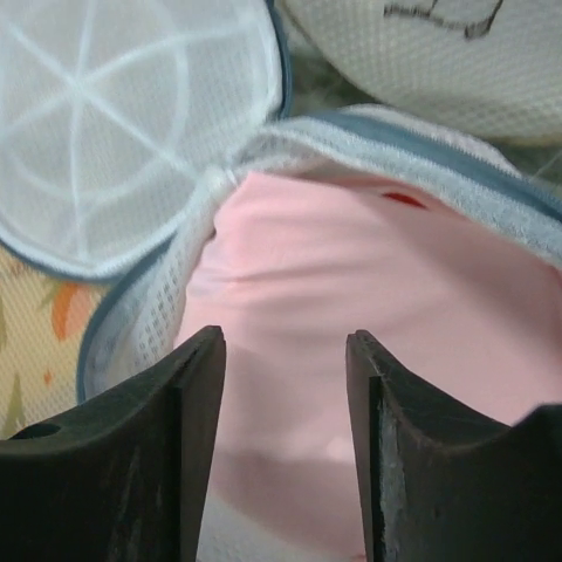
Give me the side offset to the lid at (107, 93), measured from the fingertips. (Unit: centimeters)

left by 7.2

gripper pushed 22 centimeters where it points... still short of the lid at (107, 93)? (yes/no)

No

Which side of the fingers is the laundry bag at (110, 207) on, and how far over in centimeters?

left by 7.3

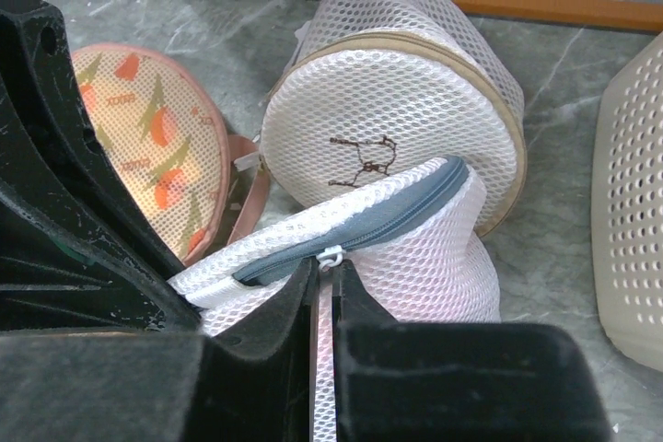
Give me the side offset to the grey-blue zipper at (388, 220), measured from the fingertips. (Unit: centimeters)

right by 2.1

Which side of the fingers is the laundry bag at (396, 94) on, and how far over in centimeters?

right by 3.1

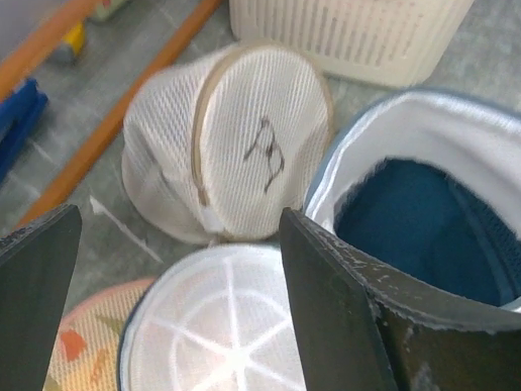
Give me the side offset to the lid at (208, 349), measured from the fingertips. (Unit: centimeters)

right by 1.4

Which side of the fingers is the laundry bag at (228, 117) on, and how far over in centimeters?

right by 2.7

